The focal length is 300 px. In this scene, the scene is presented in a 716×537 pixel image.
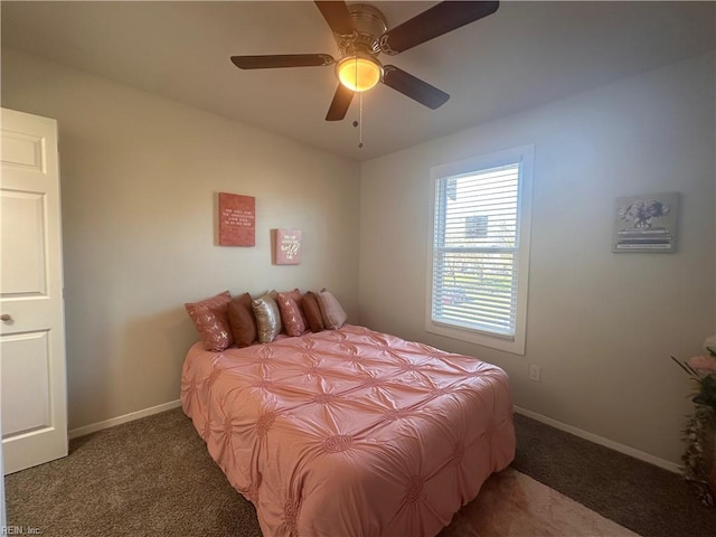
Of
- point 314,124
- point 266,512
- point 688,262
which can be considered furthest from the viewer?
point 314,124

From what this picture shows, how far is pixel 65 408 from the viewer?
1929 mm

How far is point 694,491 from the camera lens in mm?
1730

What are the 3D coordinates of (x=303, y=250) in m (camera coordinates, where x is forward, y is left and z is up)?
(3.35, 0.60, 0.20)

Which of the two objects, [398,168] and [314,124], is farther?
[398,168]

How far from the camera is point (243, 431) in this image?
5.10 ft

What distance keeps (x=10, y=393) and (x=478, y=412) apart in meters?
2.68

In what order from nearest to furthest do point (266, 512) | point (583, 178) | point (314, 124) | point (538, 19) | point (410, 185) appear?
point (266, 512) < point (538, 19) < point (583, 178) < point (314, 124) < point (410, 185)

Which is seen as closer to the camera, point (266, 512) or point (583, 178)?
point (266, 512)

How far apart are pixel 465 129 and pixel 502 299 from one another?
1.61 m

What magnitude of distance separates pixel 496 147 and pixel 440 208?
73 centimetres

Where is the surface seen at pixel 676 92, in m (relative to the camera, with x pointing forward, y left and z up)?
(1.88, -1.97, 1.09)

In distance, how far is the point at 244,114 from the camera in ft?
8.71

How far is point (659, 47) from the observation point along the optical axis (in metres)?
1.75

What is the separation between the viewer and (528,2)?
1.47 meters

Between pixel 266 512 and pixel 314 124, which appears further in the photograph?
pixel 314 124

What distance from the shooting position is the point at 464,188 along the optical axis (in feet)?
9.55

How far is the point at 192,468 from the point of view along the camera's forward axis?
186cm

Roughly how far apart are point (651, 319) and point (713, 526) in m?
1.08

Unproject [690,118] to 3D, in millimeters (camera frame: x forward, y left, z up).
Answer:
(1844, -2025, 915)

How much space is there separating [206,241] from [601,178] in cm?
315

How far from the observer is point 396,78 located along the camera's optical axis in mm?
1646

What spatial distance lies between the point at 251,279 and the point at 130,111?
1606mm
